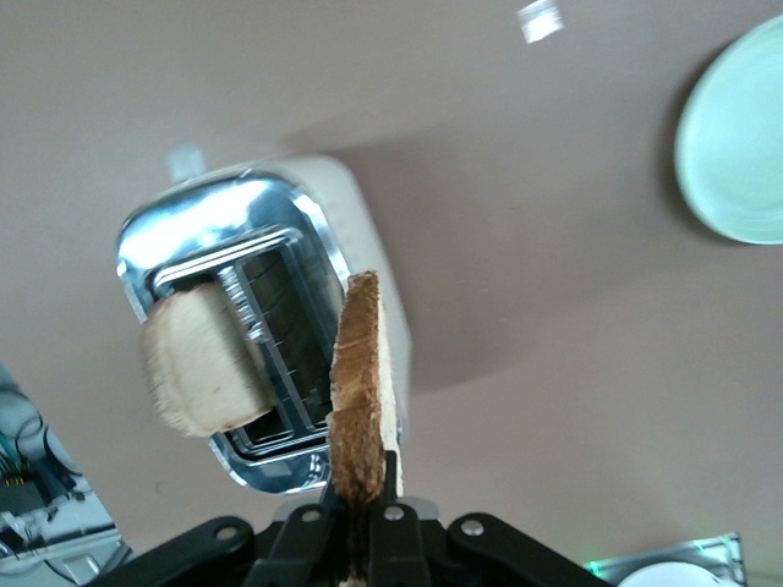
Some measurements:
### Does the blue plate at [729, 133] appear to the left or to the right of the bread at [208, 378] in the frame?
right

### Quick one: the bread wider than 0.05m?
yes

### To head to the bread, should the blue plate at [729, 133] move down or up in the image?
down

